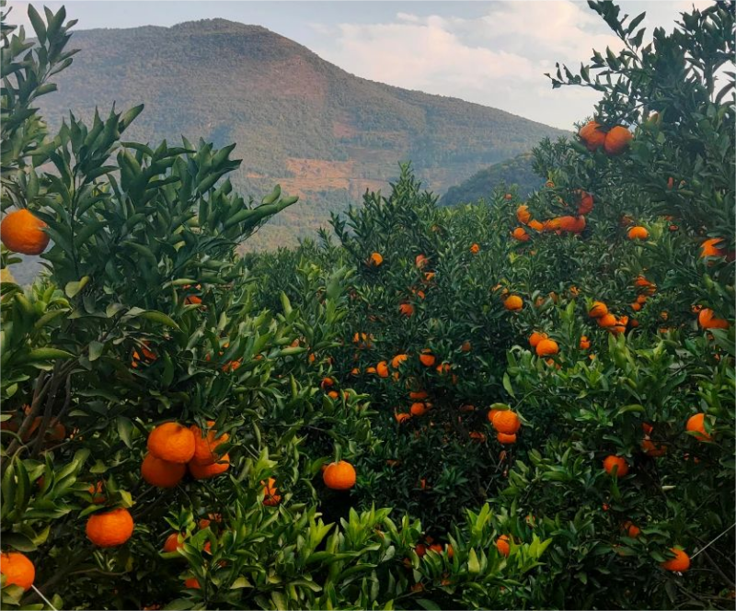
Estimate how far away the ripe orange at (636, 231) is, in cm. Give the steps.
Edges: (627, 232), (648, 233)
Physical span ≈ 19.8 cm
Apparent span = √((648 - 627)² + (233 - 232)²) = 21 px
Focal length ≈ 580 px
Depth = focal length × physical span / apparent span = 580 × 19.8 / 21 = 546.9 cm
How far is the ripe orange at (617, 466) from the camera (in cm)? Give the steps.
Edges: (603, 466), (628, 466)
Physical span ≈ 12.0 cm
Apparent span = 628 - 603 = 25 px
Depth = focal length × physical span / apparent span = 580 × 12.0 / 25 = 278.4 cm
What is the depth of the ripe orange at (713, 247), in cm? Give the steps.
Edges: (700, 253), (723, 253)
Physical span ≈ 12.6 cm
Apparent span = 723 - 700 = 23 px
Depth = focal length × physical span / apparent span = 580 × 12.6 / 23 = 317.7 cm
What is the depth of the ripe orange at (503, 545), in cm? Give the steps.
Edges: (503, 534), (504, 557)
Physical span ≈ 11.6 cm
Apparent span = √((504 - 503)² + (557 - 534)²) = 23 px
Depth = focal length × physical span / apparent span = 580 × 11.6 / 23 = 292.5 cm
